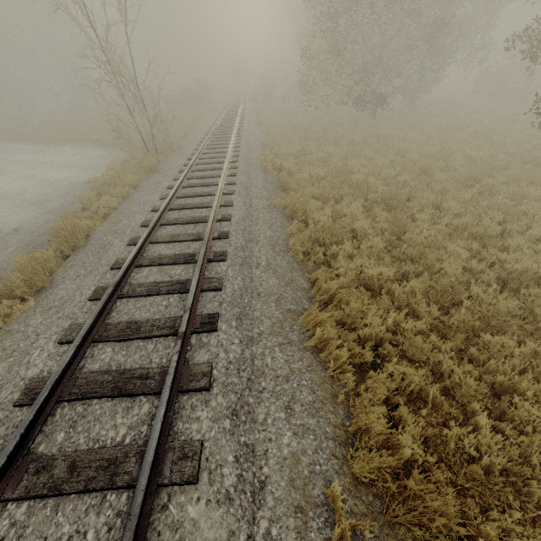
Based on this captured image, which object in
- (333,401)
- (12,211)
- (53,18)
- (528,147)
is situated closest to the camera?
(333,401)

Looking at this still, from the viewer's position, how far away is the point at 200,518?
2.52 m

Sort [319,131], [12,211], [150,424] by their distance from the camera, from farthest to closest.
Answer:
[319,131], [12,211], [150,424]

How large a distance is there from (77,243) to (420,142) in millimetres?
16372

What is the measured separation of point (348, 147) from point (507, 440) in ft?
47.8

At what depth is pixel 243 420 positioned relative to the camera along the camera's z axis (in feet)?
10.8

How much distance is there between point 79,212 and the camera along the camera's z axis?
10.0 metres

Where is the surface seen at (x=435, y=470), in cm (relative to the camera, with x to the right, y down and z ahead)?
(189, 229, 309)

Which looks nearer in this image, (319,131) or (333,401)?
(333,401)

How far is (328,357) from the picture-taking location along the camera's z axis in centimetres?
411

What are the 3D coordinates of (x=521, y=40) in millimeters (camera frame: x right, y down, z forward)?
(10328, -9426, 11109)

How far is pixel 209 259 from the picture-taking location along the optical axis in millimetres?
5902

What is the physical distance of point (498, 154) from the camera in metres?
12.0

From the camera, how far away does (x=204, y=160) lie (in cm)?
1293

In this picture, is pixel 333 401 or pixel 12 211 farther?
pixel 12 211

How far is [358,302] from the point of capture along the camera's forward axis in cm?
489

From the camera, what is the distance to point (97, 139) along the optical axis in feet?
71.8

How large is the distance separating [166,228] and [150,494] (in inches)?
236

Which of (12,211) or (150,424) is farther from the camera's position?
(12,211)

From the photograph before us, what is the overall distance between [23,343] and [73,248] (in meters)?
3.74

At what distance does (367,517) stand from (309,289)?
3.58m

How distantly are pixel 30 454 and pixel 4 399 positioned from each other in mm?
1071
